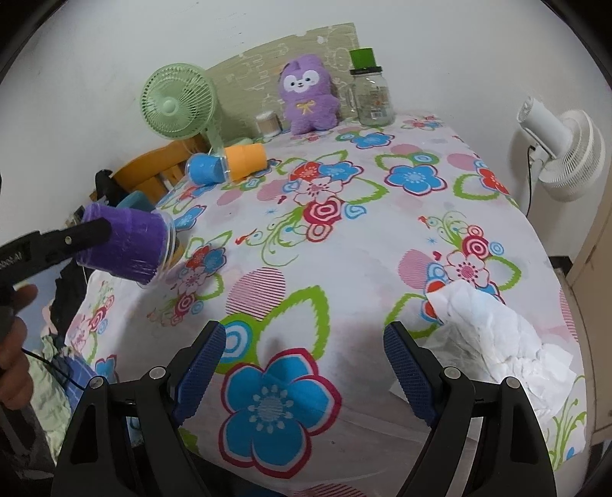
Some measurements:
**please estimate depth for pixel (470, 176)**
23.6 cm.

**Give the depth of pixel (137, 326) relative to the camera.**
22.2 cm.

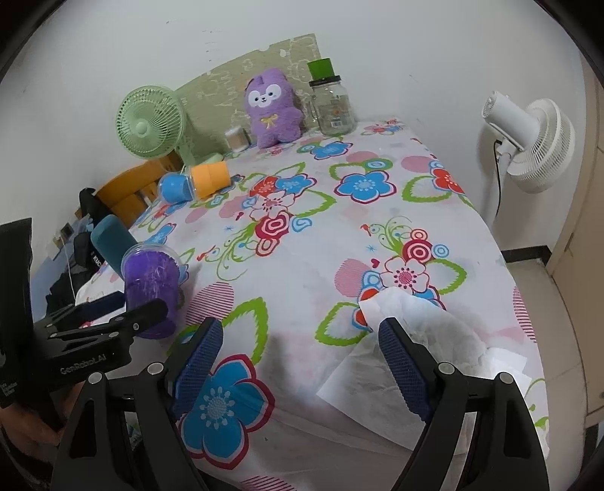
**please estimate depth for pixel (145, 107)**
38.3 cm.

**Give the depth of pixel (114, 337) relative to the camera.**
9.5 cm.

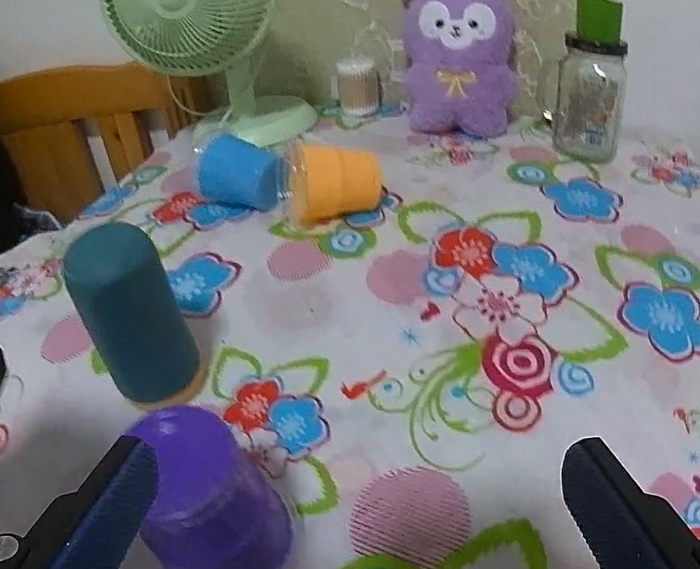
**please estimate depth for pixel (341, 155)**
41.5 cm.

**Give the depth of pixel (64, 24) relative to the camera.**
70.6 cm.

